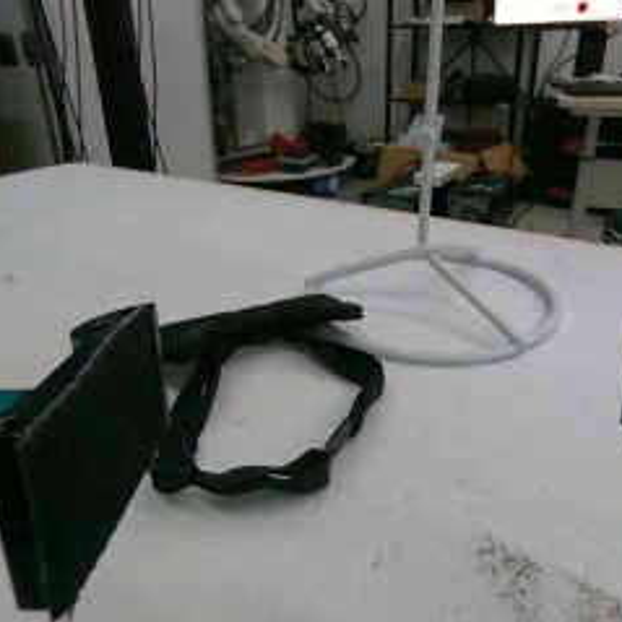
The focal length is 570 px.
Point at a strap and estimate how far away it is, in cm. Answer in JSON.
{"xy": [204, 339], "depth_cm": 24.2}
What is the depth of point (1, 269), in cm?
37.0
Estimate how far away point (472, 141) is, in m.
2.690
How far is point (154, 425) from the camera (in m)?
0.096
